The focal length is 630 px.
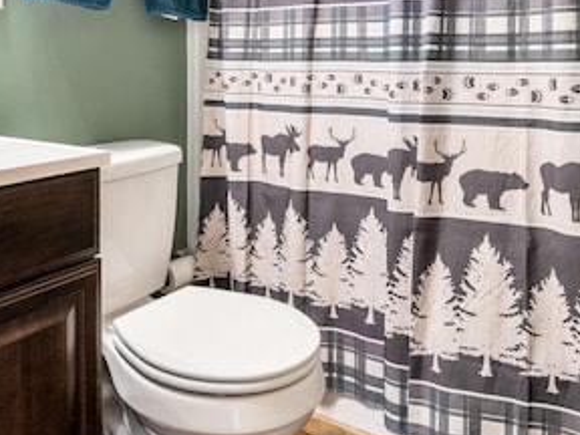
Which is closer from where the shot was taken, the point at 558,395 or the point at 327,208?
the point at 558,395

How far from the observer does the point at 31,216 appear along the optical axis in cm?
94

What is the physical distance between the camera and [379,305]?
63.1 inches

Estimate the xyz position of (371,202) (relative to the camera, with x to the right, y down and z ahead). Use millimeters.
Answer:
(195, -42, 1579)

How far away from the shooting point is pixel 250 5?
1.68m

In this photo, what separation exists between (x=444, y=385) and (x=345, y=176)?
1.73 feet

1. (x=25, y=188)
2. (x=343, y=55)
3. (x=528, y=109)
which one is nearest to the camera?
(x=25, y=188)

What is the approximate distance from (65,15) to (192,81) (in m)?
0.47

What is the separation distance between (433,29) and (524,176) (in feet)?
1.19

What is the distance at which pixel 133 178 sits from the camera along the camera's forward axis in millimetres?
1417

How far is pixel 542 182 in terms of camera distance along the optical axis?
1.33 meters

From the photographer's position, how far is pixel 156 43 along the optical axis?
5.68ft

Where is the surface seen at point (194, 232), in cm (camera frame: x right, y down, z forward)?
(-29, 4, 191)

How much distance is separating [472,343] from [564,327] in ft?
0.63

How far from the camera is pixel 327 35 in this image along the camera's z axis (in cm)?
158

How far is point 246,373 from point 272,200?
656 millimetres

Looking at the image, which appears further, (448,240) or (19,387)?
(448,240)

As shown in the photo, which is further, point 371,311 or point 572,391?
point 371,311

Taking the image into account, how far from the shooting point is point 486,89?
1.36m

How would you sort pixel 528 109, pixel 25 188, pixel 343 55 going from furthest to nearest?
1. pixel 343 55
2. pixel 528 109
3. pixel 25 188

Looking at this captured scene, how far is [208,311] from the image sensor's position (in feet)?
4.54

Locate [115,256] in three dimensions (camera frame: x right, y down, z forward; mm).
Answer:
(-395, 85, 1422)

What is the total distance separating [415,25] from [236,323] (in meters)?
0.77
